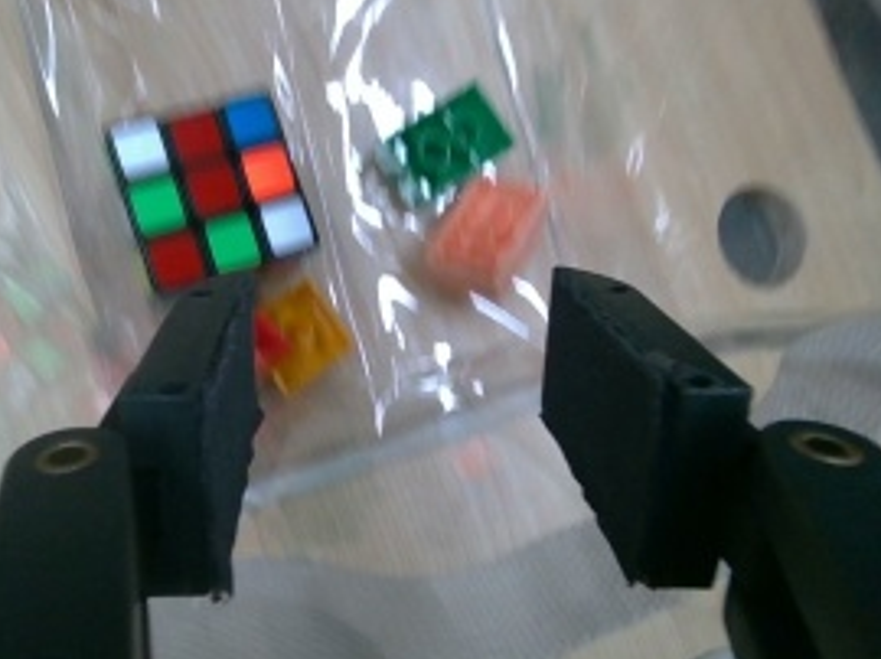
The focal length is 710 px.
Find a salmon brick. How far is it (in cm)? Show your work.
Location: (484, 229)
Edges: (448, 289), (520, 181)
Apparent span = sqrt((520 - 448)**2 + (289 - 181)**2) = 130 px
Actual span ~ 5.5 cm
Distance from the camera = focal length * actual span / apparent span = 710 * 5.5 / 130 = 30.0 cm
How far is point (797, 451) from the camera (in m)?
0.07
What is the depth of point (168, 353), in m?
0.08
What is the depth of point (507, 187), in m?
0.30
